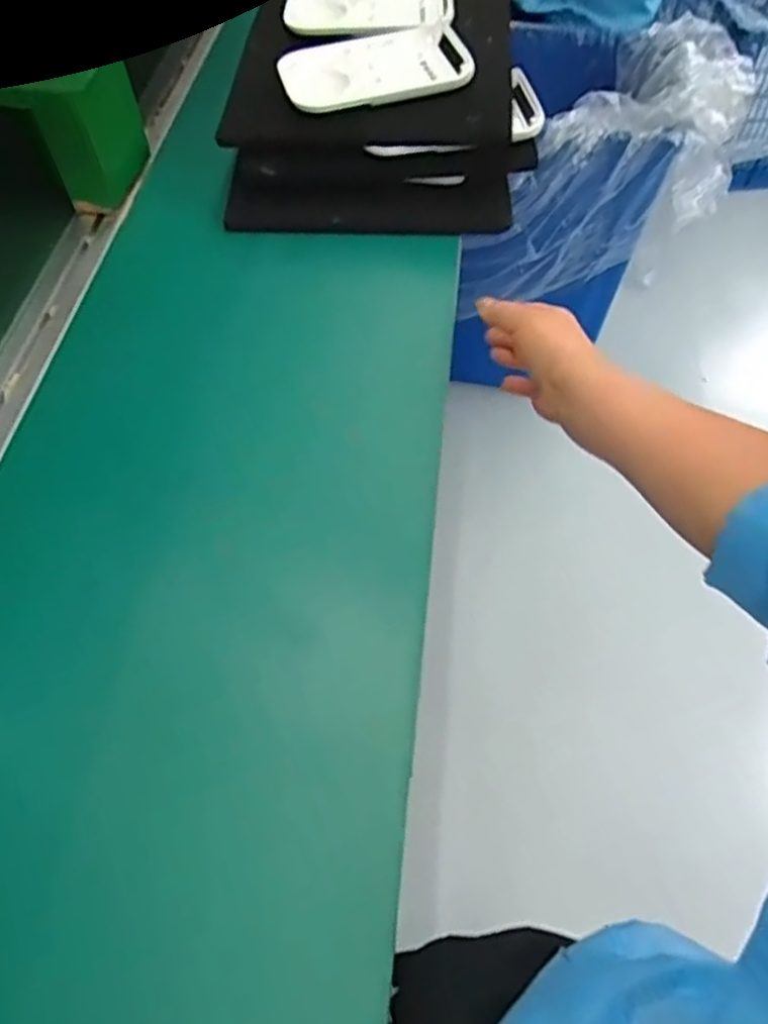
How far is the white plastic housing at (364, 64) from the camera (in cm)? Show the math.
Endpoints: (282, 86), (471, 54)
Real size ≈ 16.6 cm
Apparent size = sqrt((471 - 282)^2 + (86 - 54)^2) = 192 px
Focal length ≈ 700 px
Depth = focal length * real size / apparent size = 700 * 16.6 / 192 = 60.5 cm
